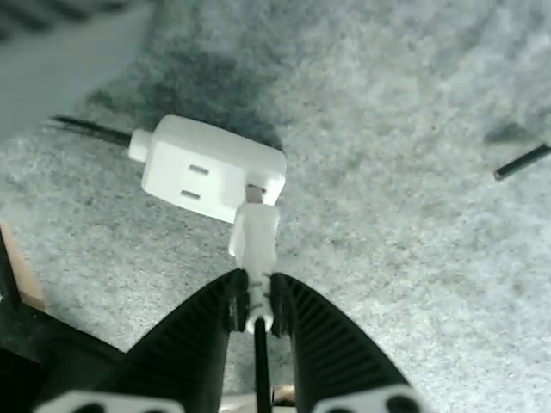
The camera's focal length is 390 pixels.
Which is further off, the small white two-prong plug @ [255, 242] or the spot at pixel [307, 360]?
small white two-prong plug @ [255, 242]

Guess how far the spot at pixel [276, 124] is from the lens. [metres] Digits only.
0.142

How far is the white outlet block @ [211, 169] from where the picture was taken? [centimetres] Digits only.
13.8

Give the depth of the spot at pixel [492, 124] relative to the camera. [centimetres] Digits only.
13.9

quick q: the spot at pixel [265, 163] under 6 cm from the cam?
Nope

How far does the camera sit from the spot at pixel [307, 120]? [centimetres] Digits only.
14.1

